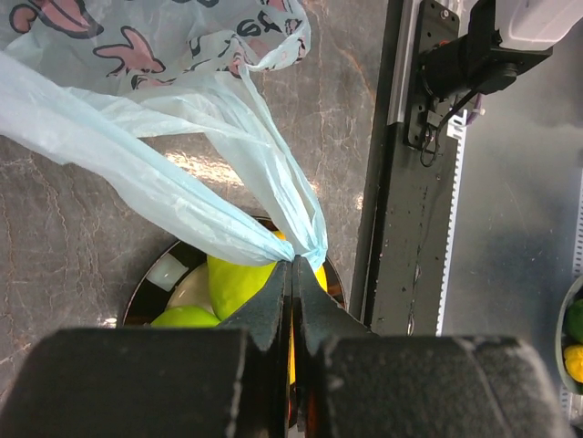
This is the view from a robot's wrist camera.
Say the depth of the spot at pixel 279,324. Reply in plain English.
I'd estimate 0.082 m.
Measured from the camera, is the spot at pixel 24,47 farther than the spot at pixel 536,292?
no
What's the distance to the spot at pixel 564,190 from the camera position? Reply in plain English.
Somewhere near 0.639 m.
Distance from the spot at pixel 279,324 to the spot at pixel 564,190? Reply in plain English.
0.745 m or so.
